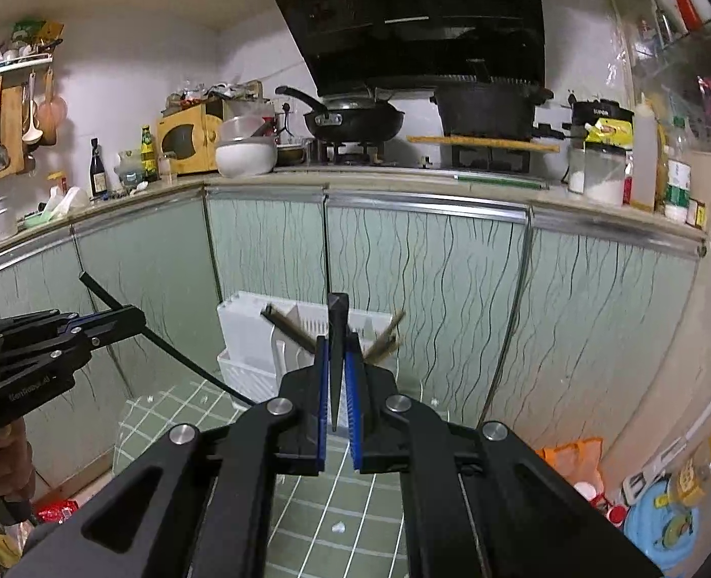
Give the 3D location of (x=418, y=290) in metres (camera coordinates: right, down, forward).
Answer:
(0.139, 0.003, 0.683)

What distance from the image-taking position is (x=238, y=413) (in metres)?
0.47

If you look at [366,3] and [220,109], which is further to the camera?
[220,109]

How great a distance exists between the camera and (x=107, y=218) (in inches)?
23.68

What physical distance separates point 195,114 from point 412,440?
131.8 centimetres

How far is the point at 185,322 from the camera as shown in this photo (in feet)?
3.01

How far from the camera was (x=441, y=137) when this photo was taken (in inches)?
26.99

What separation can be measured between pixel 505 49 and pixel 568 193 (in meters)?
0.57

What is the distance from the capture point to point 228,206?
2.775 feet

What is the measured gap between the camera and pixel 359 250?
0.71 meters

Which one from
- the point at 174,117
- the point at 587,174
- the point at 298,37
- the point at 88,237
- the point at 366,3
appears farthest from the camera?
the point at 174,117

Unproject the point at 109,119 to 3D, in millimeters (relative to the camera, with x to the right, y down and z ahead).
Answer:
(-1035, -712, 867)

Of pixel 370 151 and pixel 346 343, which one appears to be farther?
pixel 370 151

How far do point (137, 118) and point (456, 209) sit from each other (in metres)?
1.38

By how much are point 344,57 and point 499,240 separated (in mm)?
903

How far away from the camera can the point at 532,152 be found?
34.49 inches

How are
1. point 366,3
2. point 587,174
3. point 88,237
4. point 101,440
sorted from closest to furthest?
point 587,174, point 88,237, point 101,440, point 366,3

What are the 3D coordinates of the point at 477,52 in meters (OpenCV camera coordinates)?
(0.415, -0.755, 0.740)

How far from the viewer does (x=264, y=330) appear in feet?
1.30

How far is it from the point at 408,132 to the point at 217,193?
736 millimetres

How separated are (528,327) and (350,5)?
3.571ft

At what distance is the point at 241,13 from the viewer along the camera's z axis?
1046 millimetres

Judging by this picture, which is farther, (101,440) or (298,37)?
(298,37)
